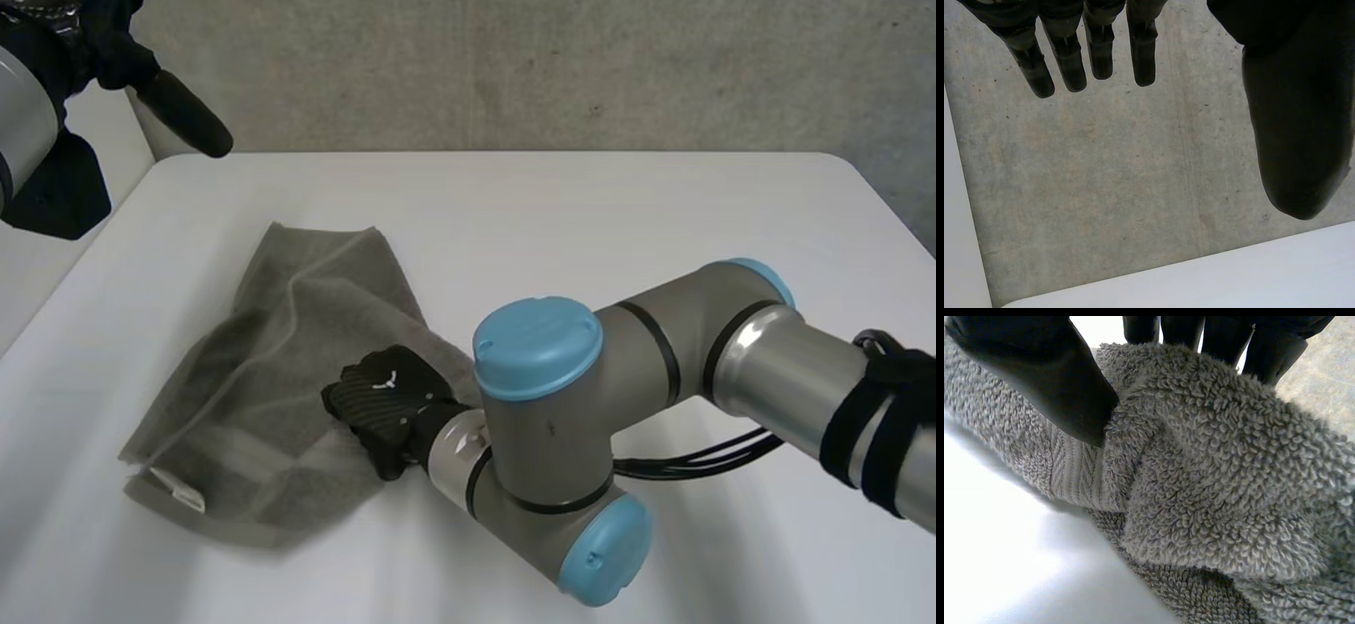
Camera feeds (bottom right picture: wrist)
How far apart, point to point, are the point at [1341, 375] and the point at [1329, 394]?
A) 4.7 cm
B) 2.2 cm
A

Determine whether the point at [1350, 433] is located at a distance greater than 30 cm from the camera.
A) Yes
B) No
A

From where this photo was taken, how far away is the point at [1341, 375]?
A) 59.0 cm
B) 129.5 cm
A

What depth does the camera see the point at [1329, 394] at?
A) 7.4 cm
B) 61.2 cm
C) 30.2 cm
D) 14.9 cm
B

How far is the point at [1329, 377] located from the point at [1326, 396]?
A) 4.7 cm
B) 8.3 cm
A

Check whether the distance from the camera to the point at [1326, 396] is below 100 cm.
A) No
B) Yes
B

